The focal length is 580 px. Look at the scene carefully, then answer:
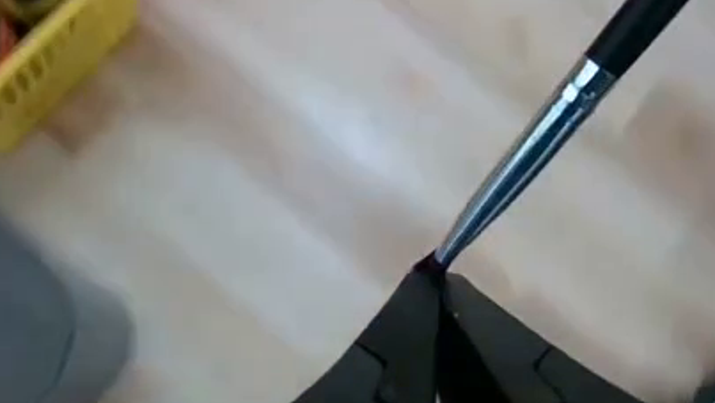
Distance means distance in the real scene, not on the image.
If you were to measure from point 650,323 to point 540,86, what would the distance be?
0.124 metres

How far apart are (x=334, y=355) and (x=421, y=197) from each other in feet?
0.264

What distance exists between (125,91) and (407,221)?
0.144 meters

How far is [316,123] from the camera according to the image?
27.2 centimetres

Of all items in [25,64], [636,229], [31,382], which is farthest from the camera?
[636,229]

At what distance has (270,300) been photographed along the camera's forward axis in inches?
9.92

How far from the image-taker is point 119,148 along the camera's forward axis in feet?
0.869

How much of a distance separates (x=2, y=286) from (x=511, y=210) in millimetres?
224

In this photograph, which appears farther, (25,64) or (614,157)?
(614,157)

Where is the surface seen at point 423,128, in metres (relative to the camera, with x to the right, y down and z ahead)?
(0.032, -0.035, 0.274)

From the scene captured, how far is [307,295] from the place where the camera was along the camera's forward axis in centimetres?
25.3

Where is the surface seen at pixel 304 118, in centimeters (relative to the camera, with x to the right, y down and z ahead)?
(-2.5, -3.9, 27.2)

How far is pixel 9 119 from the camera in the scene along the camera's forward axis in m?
0.237

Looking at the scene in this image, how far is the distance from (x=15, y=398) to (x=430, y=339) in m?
0.228

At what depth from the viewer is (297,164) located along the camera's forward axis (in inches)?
10.51

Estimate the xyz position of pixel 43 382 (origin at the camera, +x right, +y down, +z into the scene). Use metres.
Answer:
(-0.128, 0.074, 0.240)

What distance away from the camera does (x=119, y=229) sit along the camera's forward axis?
10.08 inches

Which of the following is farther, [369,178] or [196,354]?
[369,178]

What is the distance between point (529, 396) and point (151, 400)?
8.48 inches

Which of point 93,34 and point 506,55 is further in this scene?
point 506,55

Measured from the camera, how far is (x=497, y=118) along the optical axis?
0.277 metres

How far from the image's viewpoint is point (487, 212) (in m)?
0.100

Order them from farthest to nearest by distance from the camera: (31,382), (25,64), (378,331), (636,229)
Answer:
(636,229), (31,382), (25,64), (378,331)
